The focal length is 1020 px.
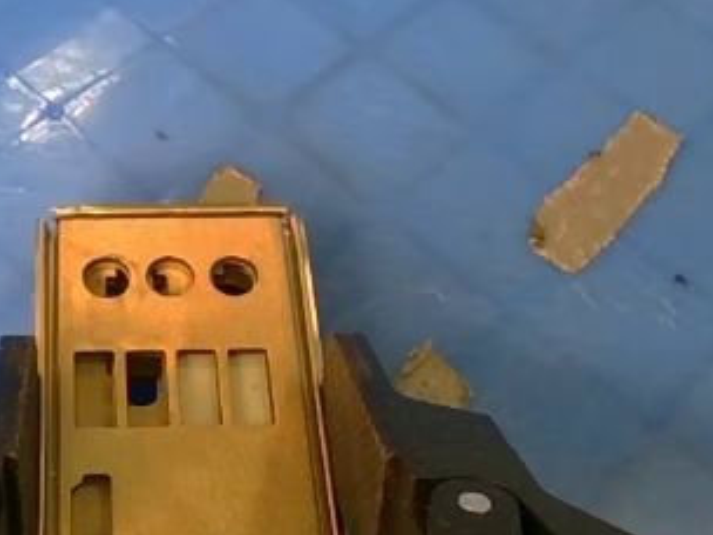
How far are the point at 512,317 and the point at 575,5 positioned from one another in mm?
86

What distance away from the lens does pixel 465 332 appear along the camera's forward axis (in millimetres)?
192

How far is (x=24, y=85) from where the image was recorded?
210 mm

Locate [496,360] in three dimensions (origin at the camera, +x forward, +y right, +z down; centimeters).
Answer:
(19.0, 2.3, 1.7)

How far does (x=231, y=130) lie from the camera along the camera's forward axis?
8.32 inches

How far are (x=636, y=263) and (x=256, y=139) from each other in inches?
2.97

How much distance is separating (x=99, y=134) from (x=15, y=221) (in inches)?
1.08

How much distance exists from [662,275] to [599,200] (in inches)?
0.76

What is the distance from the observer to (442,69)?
22.9 centimetres

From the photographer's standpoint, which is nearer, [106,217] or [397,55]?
[106,217]

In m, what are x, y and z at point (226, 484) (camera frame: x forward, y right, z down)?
(0.151, -0.019, 0.032)

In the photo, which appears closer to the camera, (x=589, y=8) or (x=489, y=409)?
(x=489, y=409)

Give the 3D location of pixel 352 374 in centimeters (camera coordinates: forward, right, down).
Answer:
(14.9, -0.1, 1.5)

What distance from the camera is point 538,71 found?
9.18 inches

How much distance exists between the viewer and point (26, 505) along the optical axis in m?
0.128

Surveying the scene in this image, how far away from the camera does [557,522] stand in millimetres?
120

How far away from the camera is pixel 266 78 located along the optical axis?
22.1cm

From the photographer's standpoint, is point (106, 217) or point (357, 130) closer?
point (106, 217)

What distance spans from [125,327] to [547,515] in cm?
7.5

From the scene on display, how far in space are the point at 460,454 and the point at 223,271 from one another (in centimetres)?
6.1

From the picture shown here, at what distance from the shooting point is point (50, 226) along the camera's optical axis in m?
0.173
